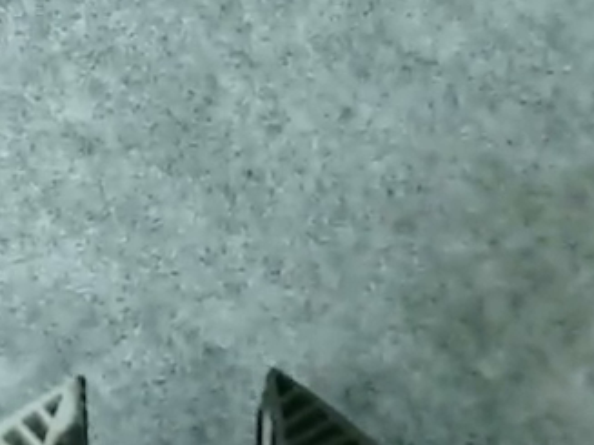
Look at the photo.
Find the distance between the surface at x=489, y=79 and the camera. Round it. 6 in.
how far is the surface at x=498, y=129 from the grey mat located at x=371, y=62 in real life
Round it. 1 in.
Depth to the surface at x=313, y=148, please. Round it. 6 in.
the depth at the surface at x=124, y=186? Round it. 6 in.
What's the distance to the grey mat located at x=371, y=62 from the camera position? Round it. 6 in.
